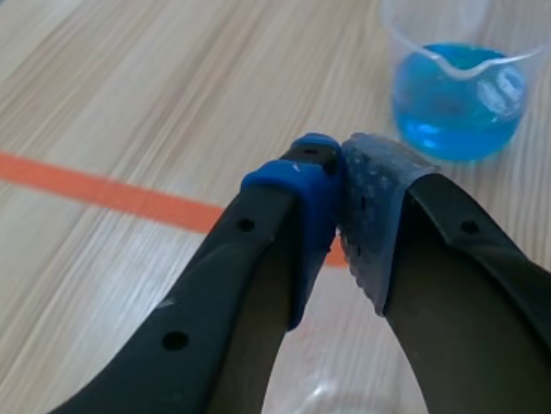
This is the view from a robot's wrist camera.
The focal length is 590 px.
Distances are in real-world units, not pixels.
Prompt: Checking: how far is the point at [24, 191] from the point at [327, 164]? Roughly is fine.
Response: 31 cm

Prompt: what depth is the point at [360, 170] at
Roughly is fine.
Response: 10 cm

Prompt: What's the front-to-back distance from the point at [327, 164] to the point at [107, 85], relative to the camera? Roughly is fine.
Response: 32 cm

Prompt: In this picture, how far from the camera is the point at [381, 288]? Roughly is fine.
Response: 10 cm

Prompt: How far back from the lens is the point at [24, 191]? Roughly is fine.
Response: 37 cm

